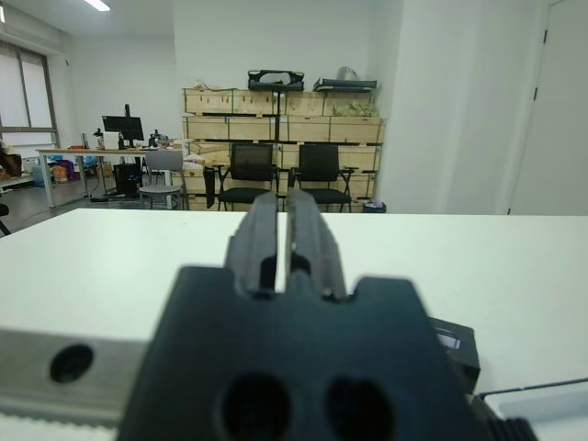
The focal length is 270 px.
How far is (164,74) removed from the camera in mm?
3819

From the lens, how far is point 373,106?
2643mm

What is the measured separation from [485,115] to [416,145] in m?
0.543

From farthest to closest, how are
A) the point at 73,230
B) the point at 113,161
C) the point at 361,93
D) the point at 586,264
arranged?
the point at 113,161 → the point at 361,93 → the point at 73,230 → the point at 586,264

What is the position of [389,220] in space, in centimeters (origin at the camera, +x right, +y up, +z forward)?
(24.5, 0.3, 61.1)

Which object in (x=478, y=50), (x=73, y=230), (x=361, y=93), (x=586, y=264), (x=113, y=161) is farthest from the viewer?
(x=113, y=161)

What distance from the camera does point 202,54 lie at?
2.836m

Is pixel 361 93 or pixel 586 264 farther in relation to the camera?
pixel 361 93

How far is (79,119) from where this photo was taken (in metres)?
4.056

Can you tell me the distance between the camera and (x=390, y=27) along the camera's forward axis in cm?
225.4

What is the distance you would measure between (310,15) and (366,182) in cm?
178.3

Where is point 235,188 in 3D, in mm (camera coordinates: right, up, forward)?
(-424, 319, 2577)

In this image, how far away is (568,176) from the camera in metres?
1.724

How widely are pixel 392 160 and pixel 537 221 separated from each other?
1.908 metres

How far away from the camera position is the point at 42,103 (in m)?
4.106

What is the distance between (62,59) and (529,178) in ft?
18.787

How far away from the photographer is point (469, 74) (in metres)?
2.097

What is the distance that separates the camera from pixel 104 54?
12.390ft

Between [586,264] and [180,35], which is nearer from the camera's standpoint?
[586,264]

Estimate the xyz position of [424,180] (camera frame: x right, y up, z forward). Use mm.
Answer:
(1276, 368, 2388)

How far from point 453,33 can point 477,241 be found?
2.347m

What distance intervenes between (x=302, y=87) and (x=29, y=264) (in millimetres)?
2680

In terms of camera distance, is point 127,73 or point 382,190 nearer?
point 382,190
